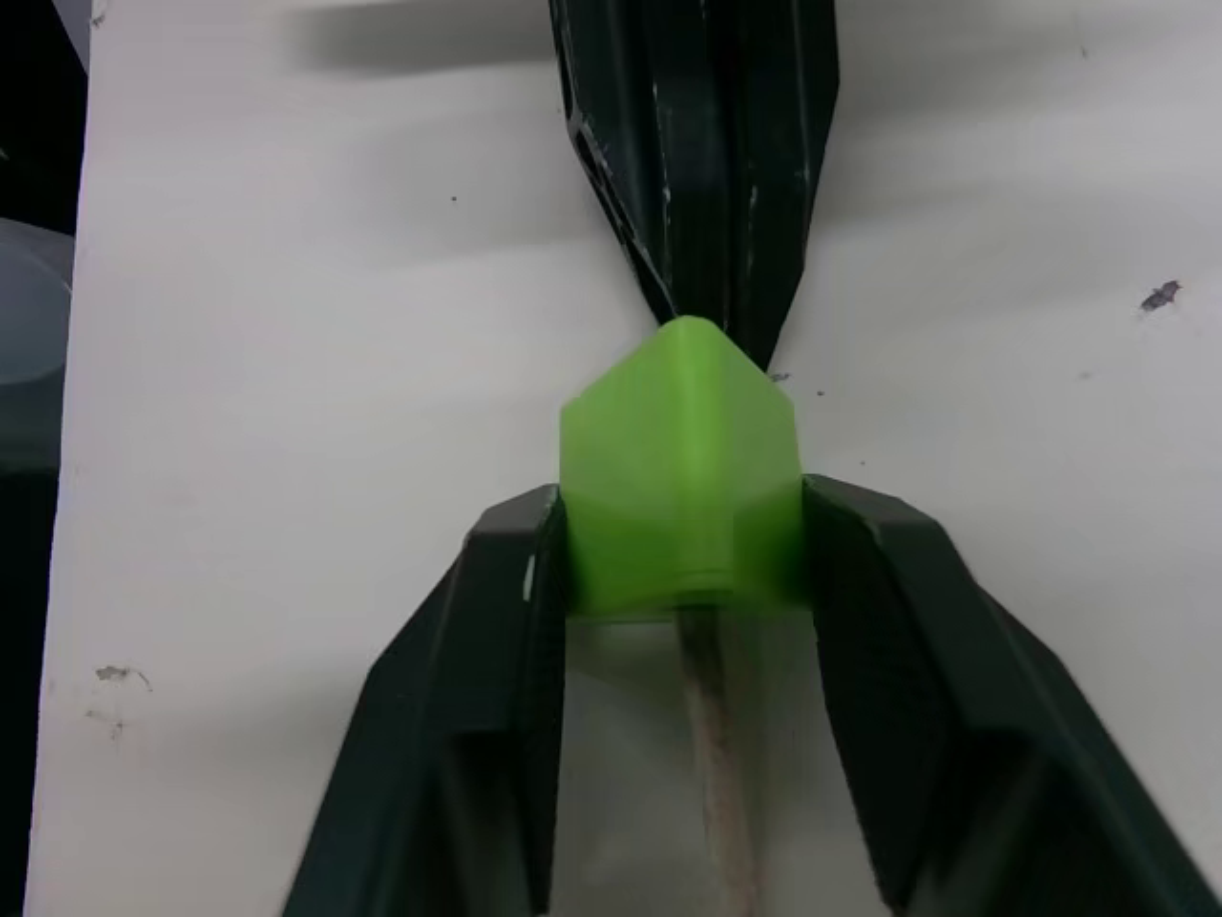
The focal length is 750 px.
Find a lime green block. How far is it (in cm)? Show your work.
Position in the image: (676, 470)
Edge pixels: (670, 321), (690, 605)
Size in pixels = √((690 − 670)² + (605 − 321)²) = 285 px
True size ≈ 3.1 cm
Depth = focal length × true size / size in pixels = 750 × 3.1 / 285 = 8.2 cm
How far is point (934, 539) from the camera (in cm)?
7.3
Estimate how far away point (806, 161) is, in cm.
9.7
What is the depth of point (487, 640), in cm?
6.4
